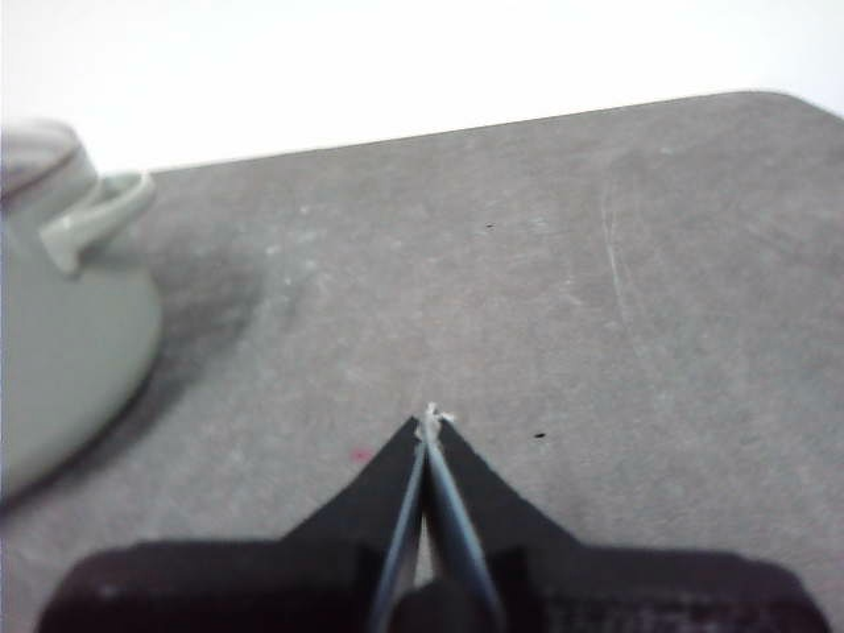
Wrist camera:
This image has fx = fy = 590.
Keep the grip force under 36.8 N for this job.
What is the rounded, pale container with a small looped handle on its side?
A pot
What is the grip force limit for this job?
36.8 N
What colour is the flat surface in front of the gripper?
The surface is grey.
How distant is the pot at (65, 318) from the gripper fingertips? [m]
0.24 m
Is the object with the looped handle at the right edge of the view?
No, at the left edge.
